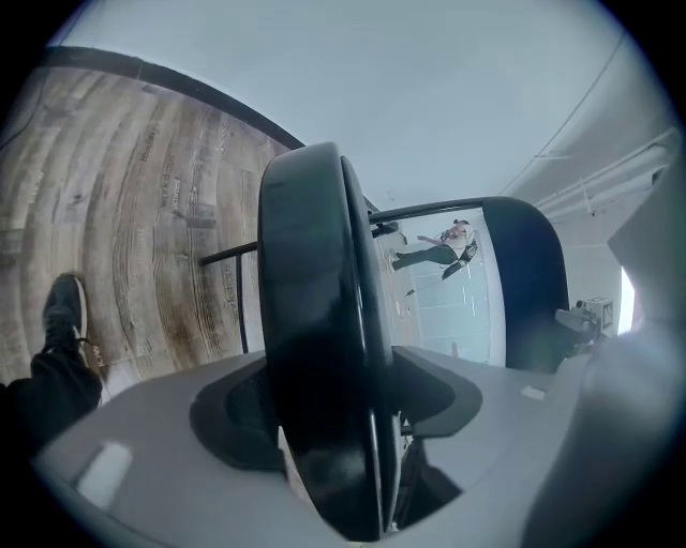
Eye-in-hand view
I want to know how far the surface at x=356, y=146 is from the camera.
About 0.919 m
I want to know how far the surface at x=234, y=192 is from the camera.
About 0.514 m
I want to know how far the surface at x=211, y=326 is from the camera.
About 0.397 m
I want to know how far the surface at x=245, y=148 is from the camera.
About 0.557 m
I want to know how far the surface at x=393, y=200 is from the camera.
About 1.948 m
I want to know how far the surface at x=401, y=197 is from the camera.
About 1.882 m
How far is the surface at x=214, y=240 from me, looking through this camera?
About 0.445 m
